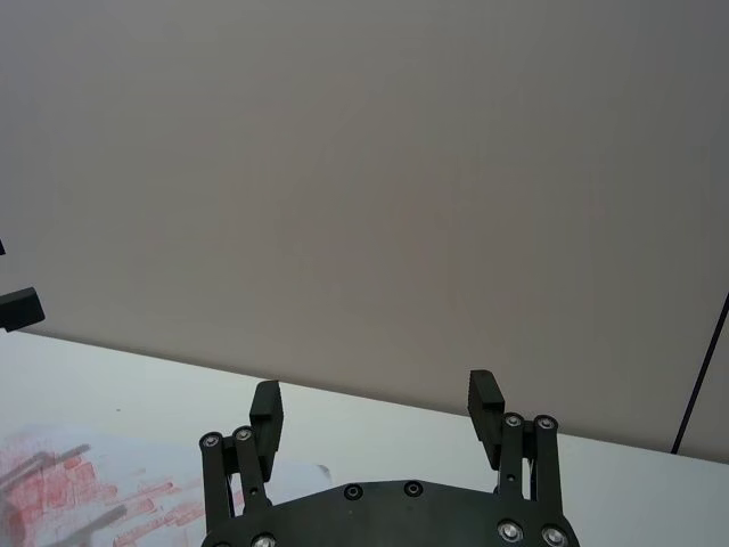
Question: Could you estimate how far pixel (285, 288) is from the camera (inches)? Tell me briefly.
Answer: The camera sees pixel (285, 288) at a depth of 17.3 inches.

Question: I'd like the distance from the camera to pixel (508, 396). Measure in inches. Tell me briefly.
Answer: The z-distance from the camera to pixel (508, 396) is 16.4 inches.

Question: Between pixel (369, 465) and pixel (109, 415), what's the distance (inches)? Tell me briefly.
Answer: Pixel (109, 415) lies at a distance from pixel (369, 465) of about 10.0 inches.

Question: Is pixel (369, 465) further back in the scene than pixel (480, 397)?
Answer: yep

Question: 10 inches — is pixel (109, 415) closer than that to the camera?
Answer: nope

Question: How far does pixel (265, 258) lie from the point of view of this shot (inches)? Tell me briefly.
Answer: Relative to the camera, pixel (265, 258) sits at a depth of 17.0 inches.

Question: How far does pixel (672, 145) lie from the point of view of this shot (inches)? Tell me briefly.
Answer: From the viewpoint of this photo, pixel (672, 145) is 11.7 inches away.

